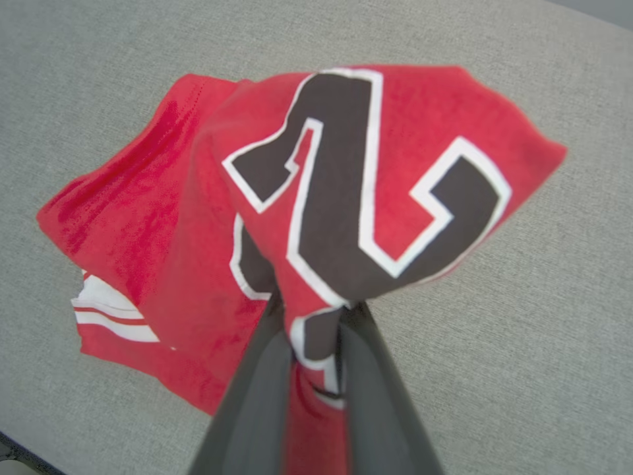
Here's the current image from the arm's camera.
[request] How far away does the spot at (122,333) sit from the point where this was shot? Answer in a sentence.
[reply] Seen from the camera, the spot at (122,333) lies at a depth of 17.3 cm.
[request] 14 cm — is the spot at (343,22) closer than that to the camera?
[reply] No
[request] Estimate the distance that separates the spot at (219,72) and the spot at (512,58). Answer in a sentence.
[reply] Between the spot at (219,72) and the spot at (512,58), the distance is 22.9 cm.
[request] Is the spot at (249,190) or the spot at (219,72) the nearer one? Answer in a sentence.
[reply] Of the spot at (249,190) and the spot at (219,72), the camera is closer to the spot at (249,190).
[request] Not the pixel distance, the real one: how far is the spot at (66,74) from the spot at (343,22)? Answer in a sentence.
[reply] Between the spot at (66,74) and the spot at (343,22), the distance is 22.4 cm.
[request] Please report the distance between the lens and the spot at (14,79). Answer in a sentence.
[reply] The distance from the camera to the spot at (14,79) is 24.3 cm.
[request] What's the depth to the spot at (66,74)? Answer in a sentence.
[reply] The camera is separated from the spot at (66,74) by 24.1 cm.
